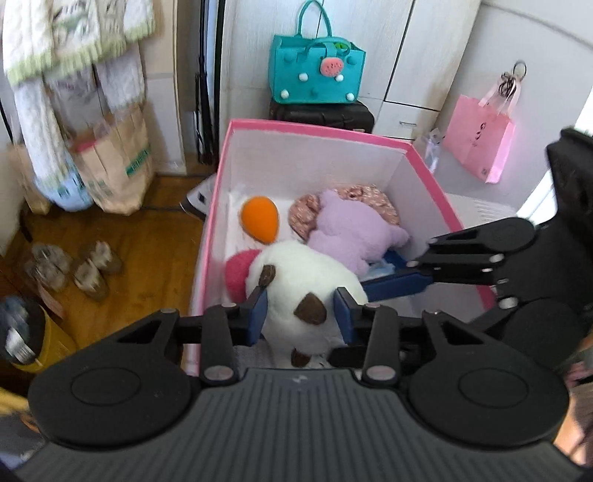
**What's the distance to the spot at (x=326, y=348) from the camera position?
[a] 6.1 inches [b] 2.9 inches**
[a] 6.1 inches

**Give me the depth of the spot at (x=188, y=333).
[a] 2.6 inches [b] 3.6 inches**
[b] 3.6 inches

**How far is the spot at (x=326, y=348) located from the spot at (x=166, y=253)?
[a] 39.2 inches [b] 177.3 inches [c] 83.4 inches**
[a] 39.2 inches

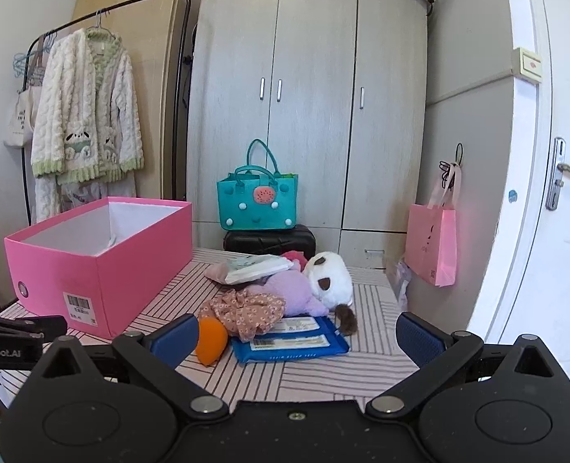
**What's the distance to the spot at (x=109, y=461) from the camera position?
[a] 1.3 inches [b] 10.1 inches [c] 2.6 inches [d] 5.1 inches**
[a] 1.3 inches

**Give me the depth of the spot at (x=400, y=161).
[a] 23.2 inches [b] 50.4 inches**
[b] 50.4 inches

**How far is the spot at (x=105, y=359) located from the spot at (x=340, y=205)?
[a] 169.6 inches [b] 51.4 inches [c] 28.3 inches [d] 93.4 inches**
[b] 51.4 inches

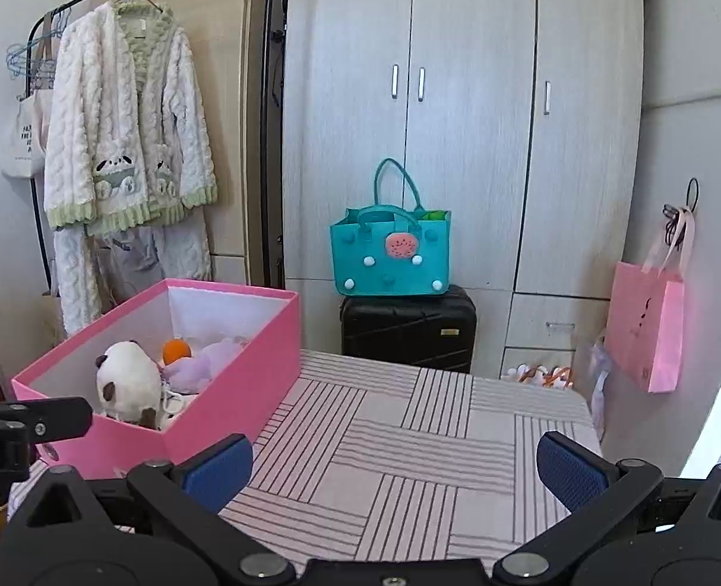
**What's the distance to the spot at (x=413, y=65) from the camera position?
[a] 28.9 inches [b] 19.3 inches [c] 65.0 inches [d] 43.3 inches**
[d] 43.3 inches

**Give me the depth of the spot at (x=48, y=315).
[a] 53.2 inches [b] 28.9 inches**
[a] 53.2 inches

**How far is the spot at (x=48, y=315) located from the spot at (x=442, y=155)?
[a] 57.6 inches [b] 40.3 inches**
[a] 57.6 inches

